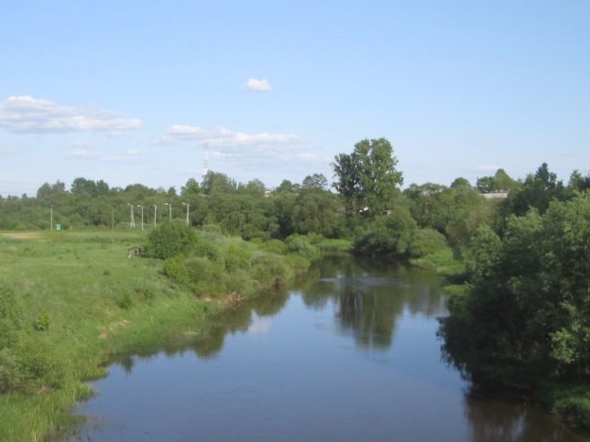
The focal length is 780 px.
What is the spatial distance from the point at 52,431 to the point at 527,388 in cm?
1653

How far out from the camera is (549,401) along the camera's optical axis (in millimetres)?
26074

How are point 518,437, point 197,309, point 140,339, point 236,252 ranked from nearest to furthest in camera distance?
point 518,437
point 140,339
point 197,309
point 236,252

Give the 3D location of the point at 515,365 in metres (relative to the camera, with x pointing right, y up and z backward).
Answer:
(8.33, -5.49, -30.19)

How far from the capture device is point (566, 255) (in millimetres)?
25266

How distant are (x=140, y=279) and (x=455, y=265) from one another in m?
34.4

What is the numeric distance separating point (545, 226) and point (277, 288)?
33515 mm

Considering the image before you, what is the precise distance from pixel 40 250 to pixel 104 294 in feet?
74.5

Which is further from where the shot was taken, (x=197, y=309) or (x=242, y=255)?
(x=242, y=255)

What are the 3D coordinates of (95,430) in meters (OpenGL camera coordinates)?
(-5.69, -5.94, -21.87)

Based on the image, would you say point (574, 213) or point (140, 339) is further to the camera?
point (140, 339)

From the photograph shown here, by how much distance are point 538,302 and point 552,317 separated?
1068 mm

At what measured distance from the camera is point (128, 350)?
3335 centimetres

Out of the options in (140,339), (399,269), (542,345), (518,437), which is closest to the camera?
(518,437)

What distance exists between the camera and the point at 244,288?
171 ft

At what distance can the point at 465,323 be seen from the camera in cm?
3376

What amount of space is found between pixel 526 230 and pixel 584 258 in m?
5.14

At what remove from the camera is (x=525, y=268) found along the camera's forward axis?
29.0 meters

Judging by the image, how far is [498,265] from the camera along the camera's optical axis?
3130 cm

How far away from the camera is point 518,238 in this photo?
29959 millimetres

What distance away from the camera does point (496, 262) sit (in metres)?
31.5

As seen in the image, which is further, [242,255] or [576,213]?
[242,255]

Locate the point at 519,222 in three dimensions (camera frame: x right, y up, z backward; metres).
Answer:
(8.51, -0.07, -30.22)
